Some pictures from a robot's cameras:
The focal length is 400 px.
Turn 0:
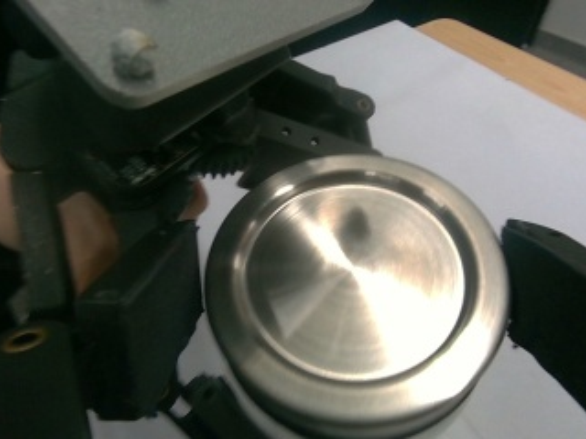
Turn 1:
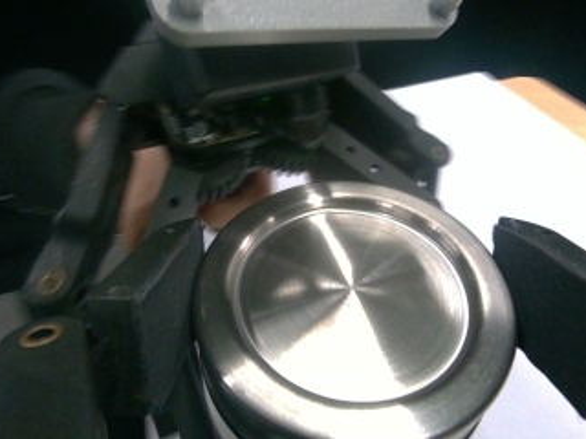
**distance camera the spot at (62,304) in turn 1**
9.7 centimetres from the camera.

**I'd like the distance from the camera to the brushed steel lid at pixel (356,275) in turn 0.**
7.9 centimetres, roughly.

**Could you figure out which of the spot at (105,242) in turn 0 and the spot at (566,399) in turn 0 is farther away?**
It would be the spot at (566,399) in turn 0.

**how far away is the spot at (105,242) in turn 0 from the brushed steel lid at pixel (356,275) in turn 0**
Somewhere around 7.7 centimetres.

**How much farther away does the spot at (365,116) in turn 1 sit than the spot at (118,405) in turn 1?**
Roughly 6.9 centimetres farther from the camera.

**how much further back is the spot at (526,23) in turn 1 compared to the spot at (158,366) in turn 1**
My estimate is 113.1 centimetres.

